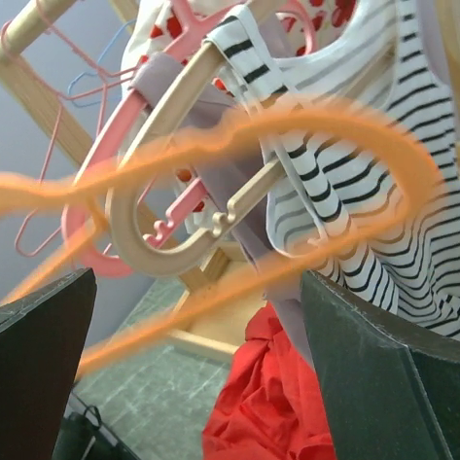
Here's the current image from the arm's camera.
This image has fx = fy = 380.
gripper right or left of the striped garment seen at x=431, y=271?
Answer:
left
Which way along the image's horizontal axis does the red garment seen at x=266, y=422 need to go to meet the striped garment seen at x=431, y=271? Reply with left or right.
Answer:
right
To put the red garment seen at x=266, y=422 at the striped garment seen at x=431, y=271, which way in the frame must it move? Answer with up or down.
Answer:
up
